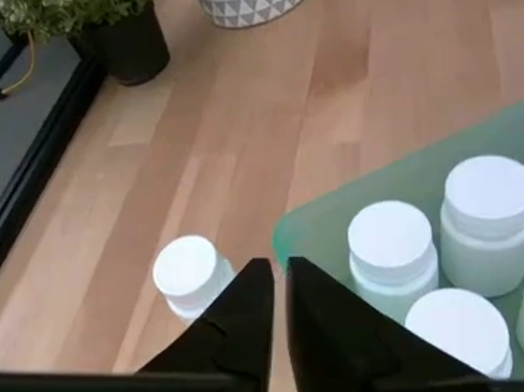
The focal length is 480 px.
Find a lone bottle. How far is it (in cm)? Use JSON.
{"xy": [187, 272], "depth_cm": 23.5}
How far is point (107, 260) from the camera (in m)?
0.35
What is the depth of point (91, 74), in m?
0.52
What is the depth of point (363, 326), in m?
0.07
